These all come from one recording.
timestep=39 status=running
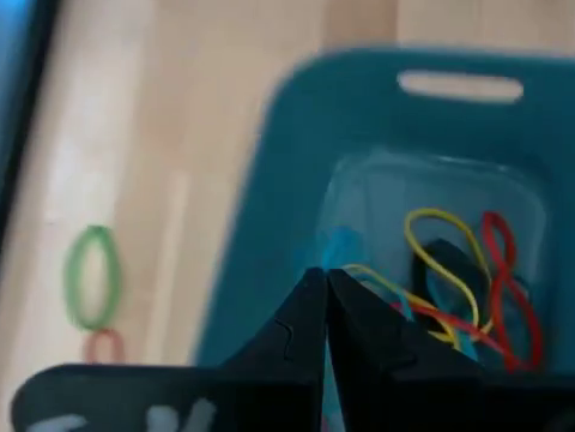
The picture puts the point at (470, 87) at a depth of 6.6 inches.
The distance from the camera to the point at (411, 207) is 8.3 inches.
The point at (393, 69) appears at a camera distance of 6.3 inches.
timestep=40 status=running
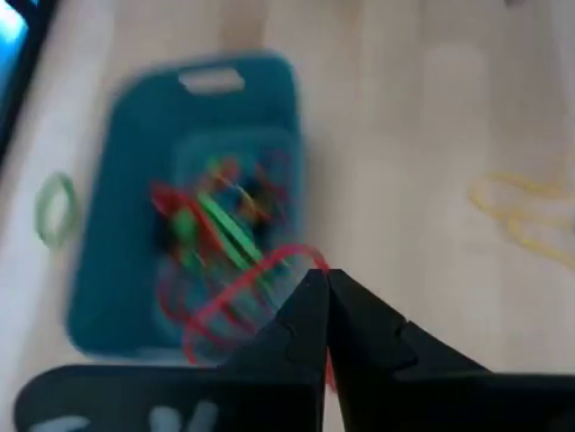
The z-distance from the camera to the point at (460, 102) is 11.7 inches.
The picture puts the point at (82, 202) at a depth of 14.5 inches.
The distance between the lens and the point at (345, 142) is 12.3 inches.
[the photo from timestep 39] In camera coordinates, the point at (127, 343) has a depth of 9.9 inches.
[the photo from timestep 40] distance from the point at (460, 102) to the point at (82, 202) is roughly 13.6 inches
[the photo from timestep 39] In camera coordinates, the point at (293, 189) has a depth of 7.4 inches.
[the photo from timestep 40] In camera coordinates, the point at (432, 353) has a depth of 2.4 inches.
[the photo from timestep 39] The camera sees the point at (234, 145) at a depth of 10.2 inches.
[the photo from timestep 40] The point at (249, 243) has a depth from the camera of 10.6 inches.
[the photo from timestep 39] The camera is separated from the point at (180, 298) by 9.7 inches.
